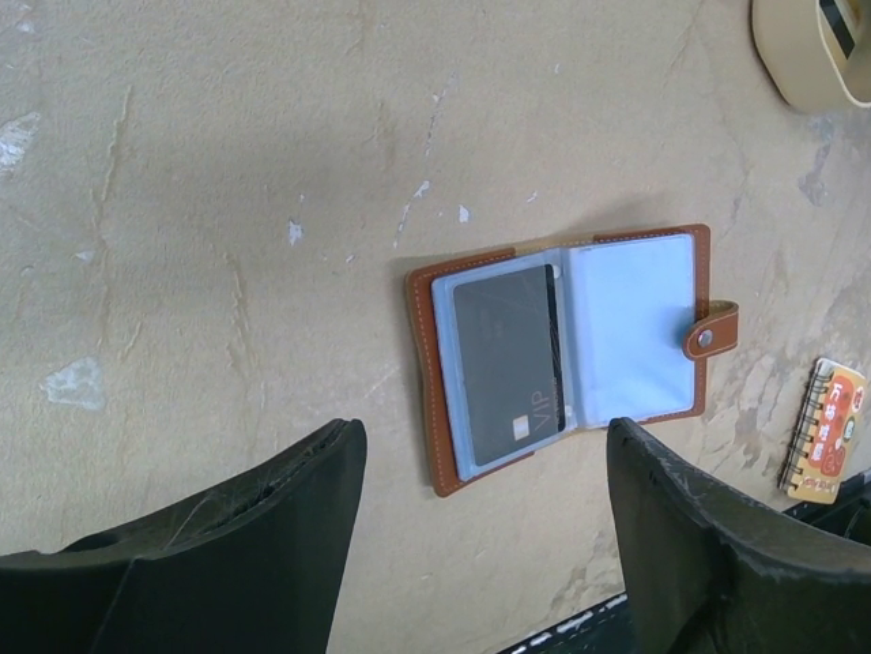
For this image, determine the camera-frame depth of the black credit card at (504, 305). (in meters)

It's about 0.26 m away.

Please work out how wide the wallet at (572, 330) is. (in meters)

It's about 0.10 m across.

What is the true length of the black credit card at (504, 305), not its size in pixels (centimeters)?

Estimated 8 cm.

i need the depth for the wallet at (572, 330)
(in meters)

The camera is 0.28 m from the wallet at (572, 330).

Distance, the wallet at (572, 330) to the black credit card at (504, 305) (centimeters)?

It's about 4 cm.

